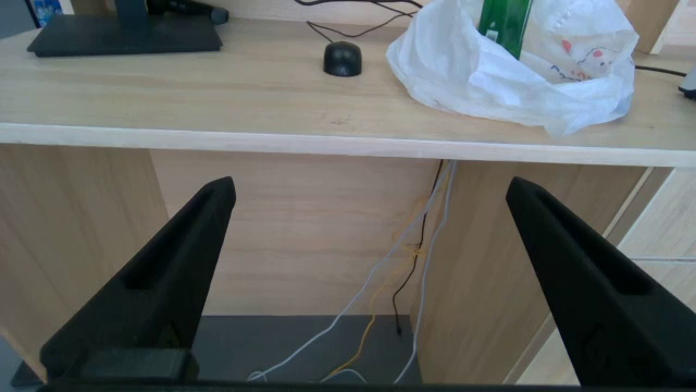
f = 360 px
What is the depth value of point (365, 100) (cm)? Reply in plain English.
Relative to the camera, point (365, 100) sits at a depth of 39.2 cm.
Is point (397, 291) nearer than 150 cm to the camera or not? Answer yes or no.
yes
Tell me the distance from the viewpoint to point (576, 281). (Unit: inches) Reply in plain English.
Looking through the camera, point (576, 281) is about 3.7 in away.
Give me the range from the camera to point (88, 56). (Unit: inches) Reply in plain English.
The depth of point (88, 56) is 17.9 in.
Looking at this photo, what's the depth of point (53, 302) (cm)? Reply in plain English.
Seen from the camera, point (53, 302) lies at a depth of 59.6 cm.
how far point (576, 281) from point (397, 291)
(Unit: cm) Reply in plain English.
Point (576, 281) and point (397, 291) sit about 111.8 cm from each other.
